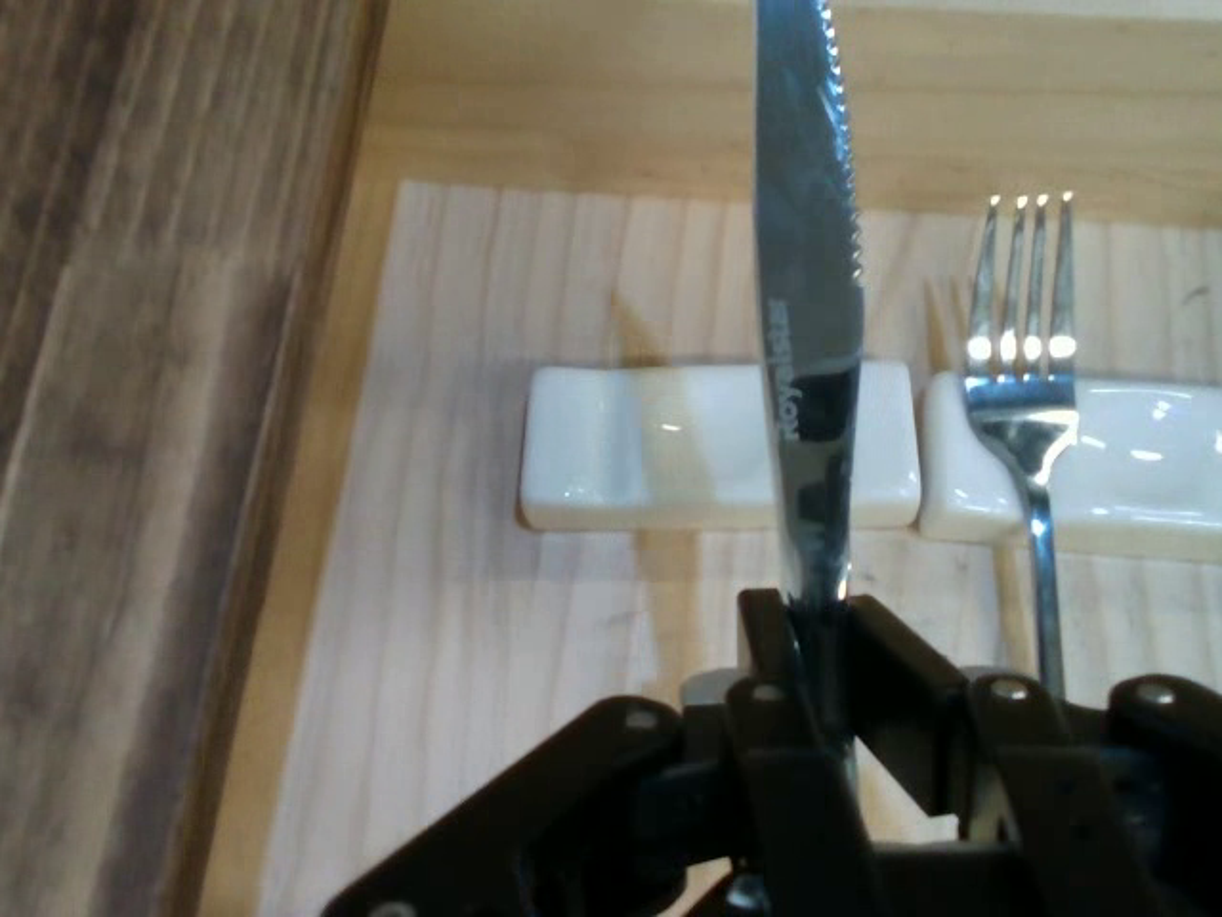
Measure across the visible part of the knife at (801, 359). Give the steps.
Physical span ≈ 1.3 cm
Opposite edges: (764, 361), (860, 357)
Span in pixels = √((860 − 764)² + (361 − 357)²) = 96 px
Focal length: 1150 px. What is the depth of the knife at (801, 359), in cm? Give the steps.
Depth = focal length × physical span ÷ span in pixels = 1150 × 1.3 ÷ 96 = 15.6 cm
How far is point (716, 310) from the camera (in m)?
0.34
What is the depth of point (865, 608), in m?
0.17
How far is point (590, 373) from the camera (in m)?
0.32
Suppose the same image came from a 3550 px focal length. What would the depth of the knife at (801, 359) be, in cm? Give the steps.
Depth = focal length × physical span ÷ span in pixels = 3550 × 1.3 ÷ 96 = 48.1 cm
